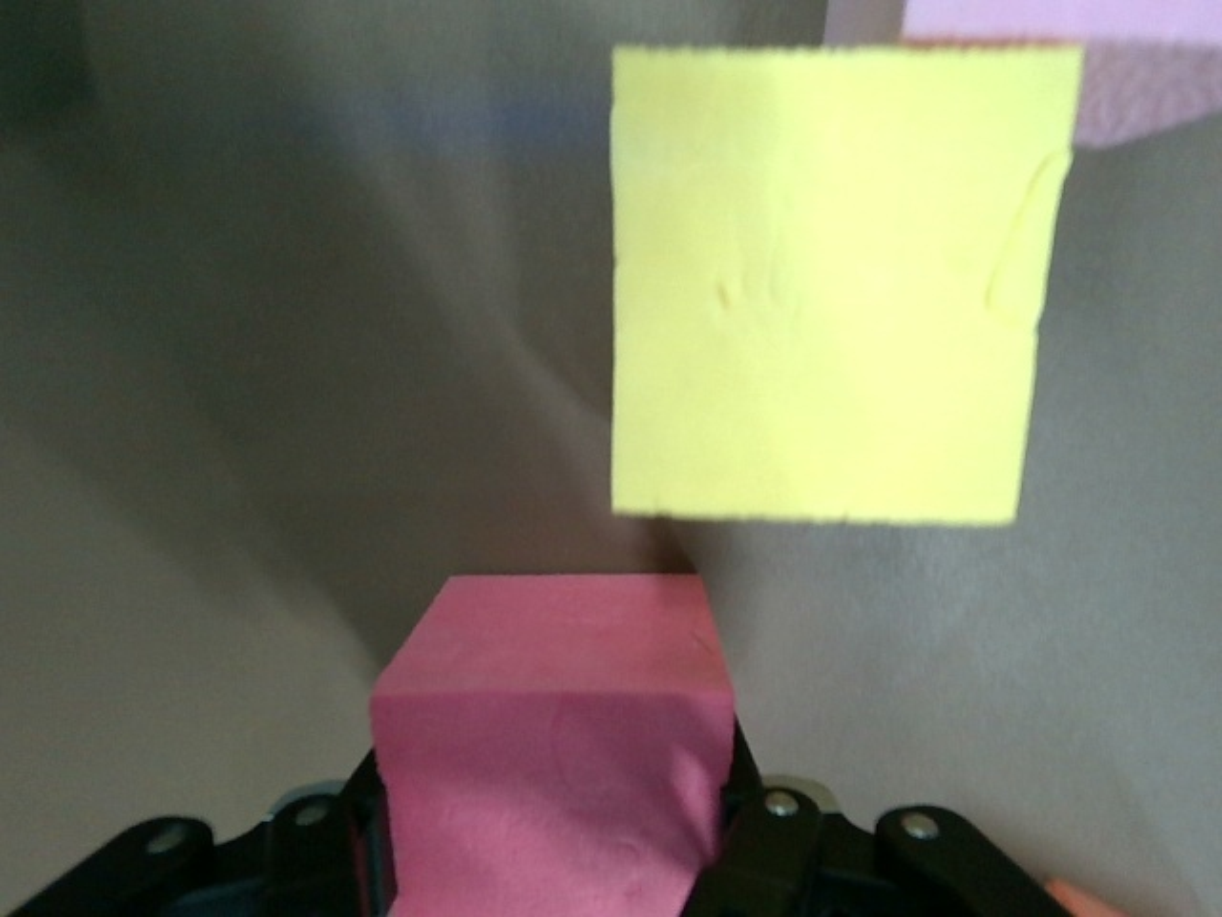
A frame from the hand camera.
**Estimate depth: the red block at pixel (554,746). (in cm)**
11.3 centimetres

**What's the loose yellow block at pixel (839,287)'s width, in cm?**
5.8 centimetres

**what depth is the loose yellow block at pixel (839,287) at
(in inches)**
3.9 inches

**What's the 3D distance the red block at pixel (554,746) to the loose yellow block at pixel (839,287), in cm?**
7.9 centimetres

